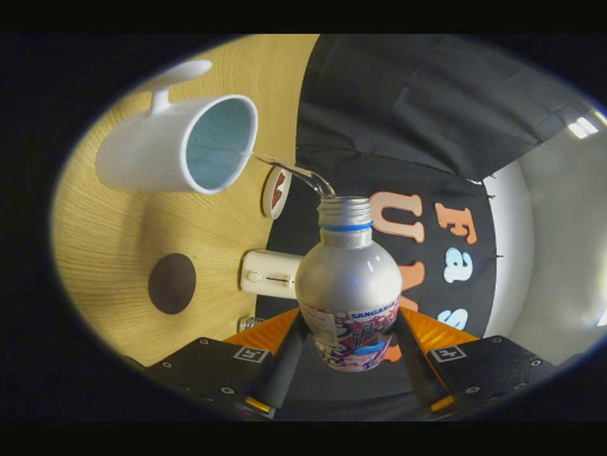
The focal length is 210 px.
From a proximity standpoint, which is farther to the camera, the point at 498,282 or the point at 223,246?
the point at 498,282

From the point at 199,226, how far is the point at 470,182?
1.28 meters

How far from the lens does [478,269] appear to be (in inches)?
30.14

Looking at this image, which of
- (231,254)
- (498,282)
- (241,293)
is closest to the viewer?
(231,254)

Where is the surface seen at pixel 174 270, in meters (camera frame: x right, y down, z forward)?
(-0.165, 0.056, 0.217)

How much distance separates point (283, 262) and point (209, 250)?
0.22m

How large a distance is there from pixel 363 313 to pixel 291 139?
682 mm

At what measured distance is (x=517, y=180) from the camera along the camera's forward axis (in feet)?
3.66

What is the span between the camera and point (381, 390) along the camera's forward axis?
24.13 inches

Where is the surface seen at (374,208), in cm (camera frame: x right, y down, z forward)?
(30.7, -10.2, 86.1)

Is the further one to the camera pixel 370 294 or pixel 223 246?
pixel 223 246

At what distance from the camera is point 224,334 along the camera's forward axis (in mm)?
413

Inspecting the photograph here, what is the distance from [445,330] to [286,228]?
2.527 feet

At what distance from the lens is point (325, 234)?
10.8 cm

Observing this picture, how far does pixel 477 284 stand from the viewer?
0.74 metres

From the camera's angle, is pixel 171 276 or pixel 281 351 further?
pixel 171 276

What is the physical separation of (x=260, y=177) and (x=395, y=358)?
3.083ft

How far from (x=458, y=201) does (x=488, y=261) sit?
43.3cm

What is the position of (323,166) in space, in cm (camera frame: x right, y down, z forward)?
(8.2, -32.4, 90.8)

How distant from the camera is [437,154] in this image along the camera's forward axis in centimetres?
77.0

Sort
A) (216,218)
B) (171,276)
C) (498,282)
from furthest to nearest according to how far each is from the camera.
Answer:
(498,282) → (216,218) → (171,276)

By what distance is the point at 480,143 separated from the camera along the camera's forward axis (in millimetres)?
594

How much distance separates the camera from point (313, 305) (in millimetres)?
105
